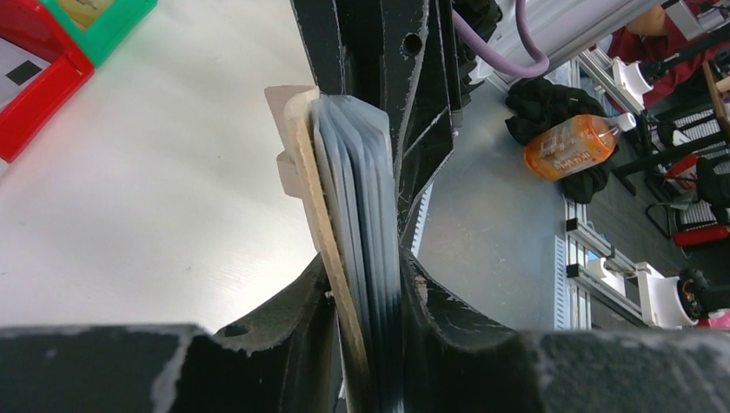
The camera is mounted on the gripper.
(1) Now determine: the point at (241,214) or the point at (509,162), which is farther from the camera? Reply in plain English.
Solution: When the point at (241,214) and the point at (509,162) are compared by camera distance, the farther is the point at (509,162).
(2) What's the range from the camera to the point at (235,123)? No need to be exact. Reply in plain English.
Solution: Looking through the camera, the point at (235,123) is about 0.47m away.
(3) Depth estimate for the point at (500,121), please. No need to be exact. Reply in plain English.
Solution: The camera is separated from the point at (500,121) by 0.81m.
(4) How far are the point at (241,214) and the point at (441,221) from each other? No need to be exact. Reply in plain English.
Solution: The distance separating the point at (241,214) and the point at (441,221) is roughly 0.32m.
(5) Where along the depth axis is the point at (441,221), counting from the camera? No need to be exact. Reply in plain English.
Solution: The distance from the camera to the point at (441,221) is 0.61m.
